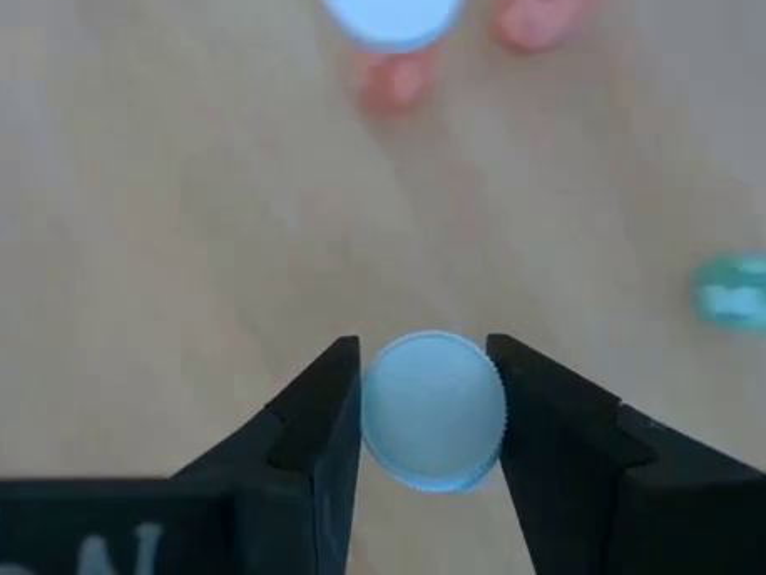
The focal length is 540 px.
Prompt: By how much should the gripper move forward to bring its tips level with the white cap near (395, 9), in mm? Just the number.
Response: 15

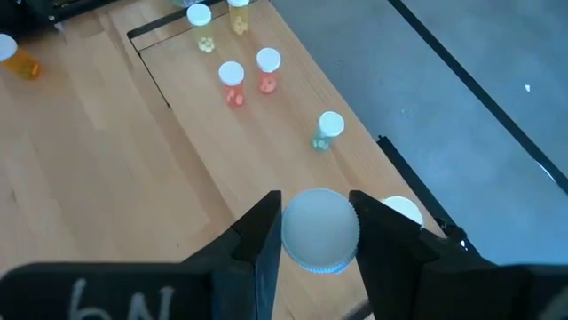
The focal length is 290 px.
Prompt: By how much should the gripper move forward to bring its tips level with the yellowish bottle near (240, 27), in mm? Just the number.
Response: 325

